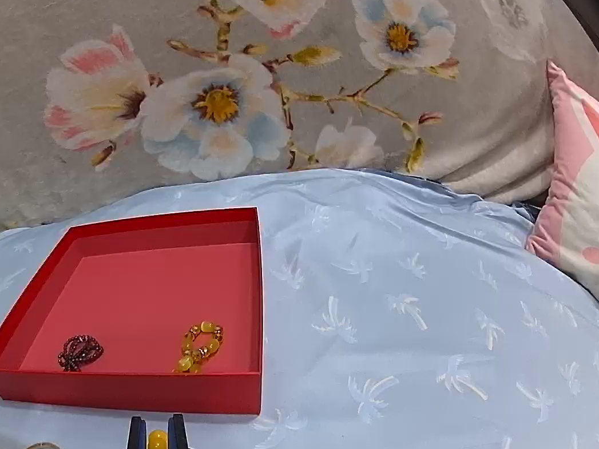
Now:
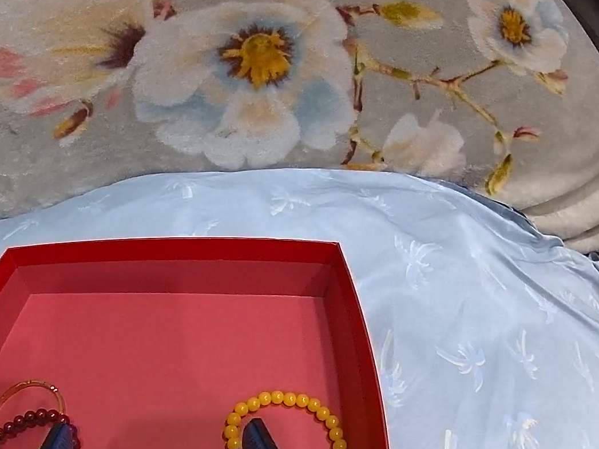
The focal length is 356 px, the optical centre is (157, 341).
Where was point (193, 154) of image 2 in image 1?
[183, 172]
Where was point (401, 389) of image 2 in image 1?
[300, 280]
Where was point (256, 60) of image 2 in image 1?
[216, 107]
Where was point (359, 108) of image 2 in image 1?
[291, 128]
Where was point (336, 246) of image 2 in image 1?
[255, 209]
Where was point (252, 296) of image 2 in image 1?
[213, 246]
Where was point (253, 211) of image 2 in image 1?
[216, 201]
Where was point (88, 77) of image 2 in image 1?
[112, 125]
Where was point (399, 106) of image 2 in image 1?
[320, 121]
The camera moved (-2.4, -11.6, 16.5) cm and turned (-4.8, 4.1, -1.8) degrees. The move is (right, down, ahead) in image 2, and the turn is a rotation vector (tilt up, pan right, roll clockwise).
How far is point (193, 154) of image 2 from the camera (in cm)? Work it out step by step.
In image 1: (183, 172)
Lens distortion: too large to triangulate
Depth by eye ≈ 34.6 cm
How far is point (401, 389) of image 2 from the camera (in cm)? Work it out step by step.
In image 1: (300, 280)
Lens distortion: too large to triangulate
Depth by eye ≈ 17.8 cm
